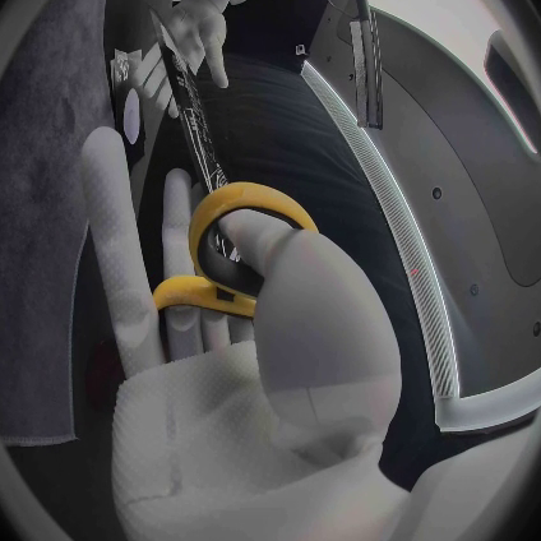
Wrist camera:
### For this image, is the camera closer to point 334,192 or not, when compared with point 259,144? (Y/N)
N.

### Determine whether point 244,103 or point 371,183 is closer to the camera.
Point 244,103.

### Say which is nearer to the lens: point 384,217 or point 300,75.
Point 384,217.

### What depth would a depth sensor at the camera report for point 234,124?
Approximately 988 mm.

### Please give distance of point 259,144 from point 300,75.
Approximately 1710 mm.

### How far is point 244,103 to point 371,183?
Approximately 1258 mm.

